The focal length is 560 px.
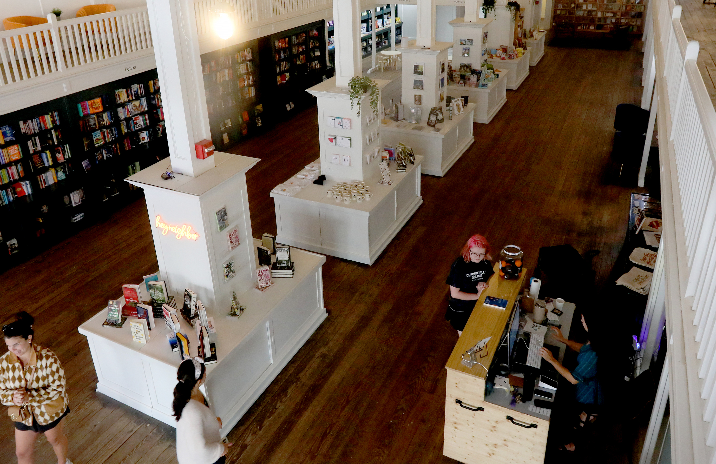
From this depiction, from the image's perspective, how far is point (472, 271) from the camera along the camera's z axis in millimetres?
5533

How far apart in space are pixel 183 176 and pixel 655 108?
8.16m

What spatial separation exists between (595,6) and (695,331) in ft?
70.6

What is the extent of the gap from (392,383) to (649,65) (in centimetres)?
1195

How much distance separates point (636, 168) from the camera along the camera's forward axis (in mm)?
10271

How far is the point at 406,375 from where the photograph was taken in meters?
5.83

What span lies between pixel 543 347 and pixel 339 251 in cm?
348

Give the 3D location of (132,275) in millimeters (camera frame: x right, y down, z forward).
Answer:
(-3123, 600, 7500)

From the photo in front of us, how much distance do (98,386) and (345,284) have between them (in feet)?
10.4

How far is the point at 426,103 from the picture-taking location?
10.6 metres

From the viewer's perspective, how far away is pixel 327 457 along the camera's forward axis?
4935 mm

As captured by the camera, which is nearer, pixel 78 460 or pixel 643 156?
pixel 78 460

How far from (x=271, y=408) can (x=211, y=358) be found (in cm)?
103

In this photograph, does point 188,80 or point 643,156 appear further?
point 643,156

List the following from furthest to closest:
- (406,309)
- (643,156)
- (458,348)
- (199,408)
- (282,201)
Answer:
(643,156)
(282,201)
(406,309)
(458,348)
(199,408)

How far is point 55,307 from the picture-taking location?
22.4 feet

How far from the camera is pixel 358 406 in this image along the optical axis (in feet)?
17.9

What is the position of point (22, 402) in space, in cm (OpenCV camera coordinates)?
(-250, 127, 397)

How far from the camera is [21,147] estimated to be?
7758 millimetres

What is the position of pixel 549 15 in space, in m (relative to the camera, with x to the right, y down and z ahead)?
(7.09, -8.13, 22.00)

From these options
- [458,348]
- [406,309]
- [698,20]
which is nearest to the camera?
[458,348]

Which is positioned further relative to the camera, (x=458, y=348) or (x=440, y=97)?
(x=440, y=97)

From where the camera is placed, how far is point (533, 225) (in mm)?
8585
